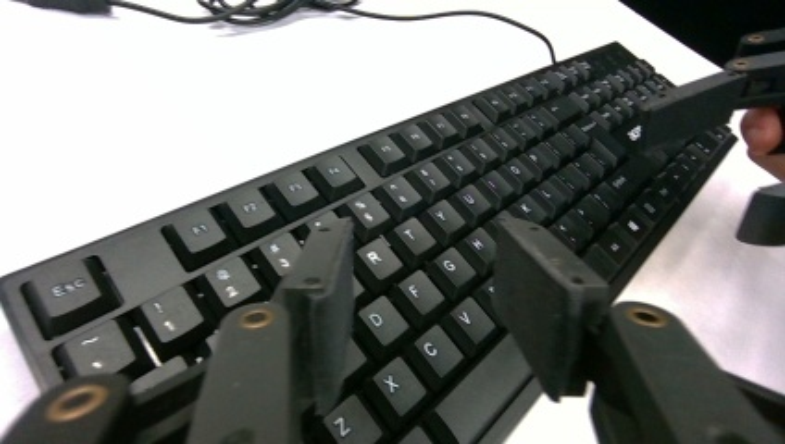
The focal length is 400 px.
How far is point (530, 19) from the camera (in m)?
0.364
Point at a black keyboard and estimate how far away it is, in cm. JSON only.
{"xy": [515, 152], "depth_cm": 21.3}
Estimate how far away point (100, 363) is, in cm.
10.5
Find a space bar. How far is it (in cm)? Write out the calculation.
Position in the image: (465, 415)
Endpoints: (464, 379), (498, 413)
Size in the image = √((498 - 464)² + (413 - 379)²) = 48 px
True size ≈ 1.5 cm
Depth = focal length × true size / size in the image = 400 × 1.5 / 48 = 12.5 cm
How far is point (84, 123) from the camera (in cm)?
17.0
